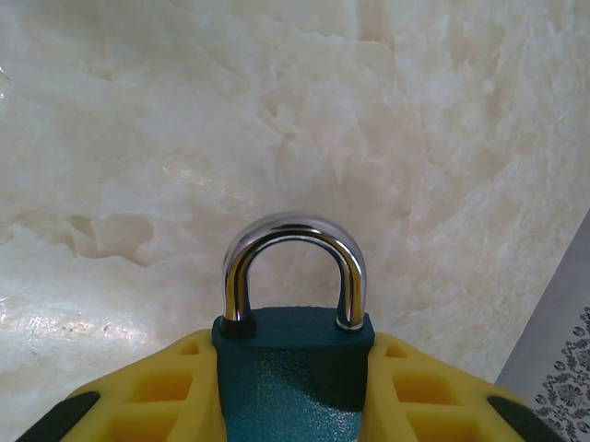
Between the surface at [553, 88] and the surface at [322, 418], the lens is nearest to the surface at [322, 418].
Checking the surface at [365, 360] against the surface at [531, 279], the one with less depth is the surface at [365, 360].
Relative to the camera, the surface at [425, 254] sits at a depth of 13.2 inches.
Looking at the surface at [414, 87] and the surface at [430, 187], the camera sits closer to the surface at [414, 87].
